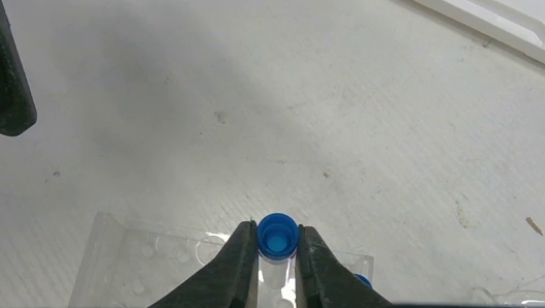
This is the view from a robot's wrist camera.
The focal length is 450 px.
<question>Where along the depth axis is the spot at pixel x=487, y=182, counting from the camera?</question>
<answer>10.3 in</answer>
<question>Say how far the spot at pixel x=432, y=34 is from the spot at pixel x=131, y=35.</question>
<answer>7.8 in</answer>
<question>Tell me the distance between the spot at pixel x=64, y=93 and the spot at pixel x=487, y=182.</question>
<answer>10.2 in</answer>
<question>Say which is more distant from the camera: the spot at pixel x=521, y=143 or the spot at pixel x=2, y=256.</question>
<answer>The spot at pixel x=521, y=143</answer>
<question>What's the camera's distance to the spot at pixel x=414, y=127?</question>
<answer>10.8 in</answer>
